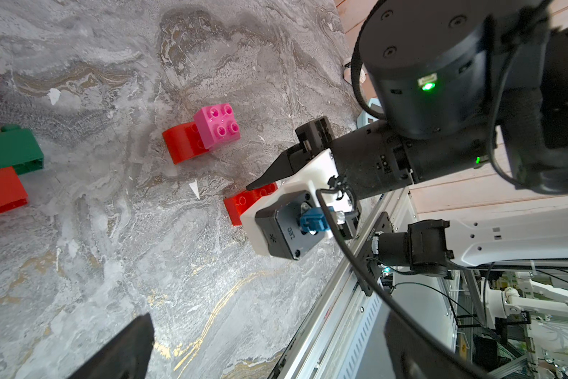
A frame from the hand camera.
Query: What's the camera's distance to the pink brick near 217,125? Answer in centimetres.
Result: 22.0 centimetres
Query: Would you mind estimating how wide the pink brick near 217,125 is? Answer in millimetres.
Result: 36 millimetres
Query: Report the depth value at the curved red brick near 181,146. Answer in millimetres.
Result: 234 millimetres
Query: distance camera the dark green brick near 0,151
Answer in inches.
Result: 5.6 inches
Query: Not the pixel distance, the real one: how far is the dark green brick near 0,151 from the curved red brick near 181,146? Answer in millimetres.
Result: 118 millimetres
